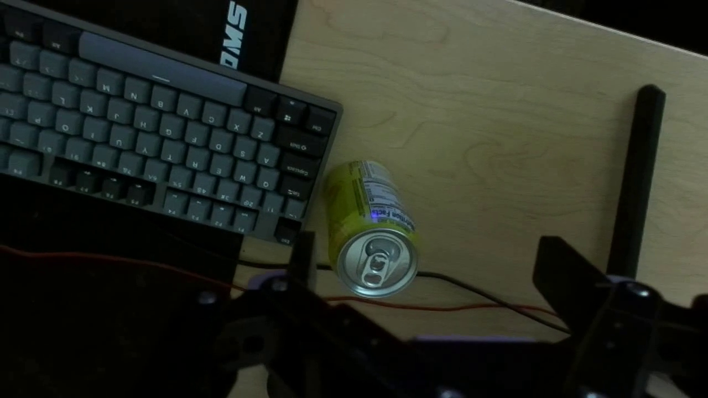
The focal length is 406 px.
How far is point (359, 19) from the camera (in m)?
0.33
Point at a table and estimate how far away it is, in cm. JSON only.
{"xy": [469, 115], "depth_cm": 36.1}
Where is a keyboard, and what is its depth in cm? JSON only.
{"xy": [165, 130], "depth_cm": 32.0}
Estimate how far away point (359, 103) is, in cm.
35.3
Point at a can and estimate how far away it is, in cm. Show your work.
Position in the image: (371, 221)
Edge pixels: (327, 232), (414, 225)
Size in pixels = √((414 − 327)² + (232 − 225)²) = 87 px
True size ≈ 6.2 cm
Depth = focal length × true size / size in pixels = 406 × 6.2 / 87 = 28.9 cm
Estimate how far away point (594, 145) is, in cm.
37.8
